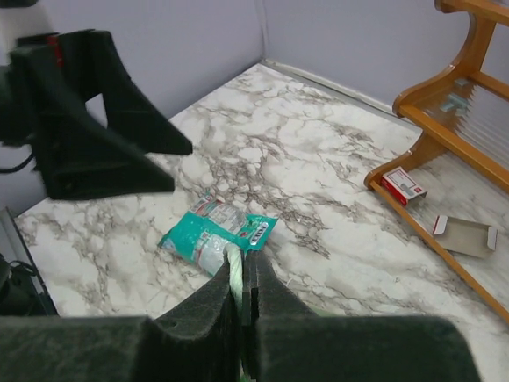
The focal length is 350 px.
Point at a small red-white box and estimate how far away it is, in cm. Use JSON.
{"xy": [397, 182], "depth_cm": 56.8}
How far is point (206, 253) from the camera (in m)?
0.540
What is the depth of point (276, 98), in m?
0.823
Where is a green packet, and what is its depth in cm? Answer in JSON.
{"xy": [212, 224], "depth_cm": 56.6}
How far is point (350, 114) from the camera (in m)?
0.740
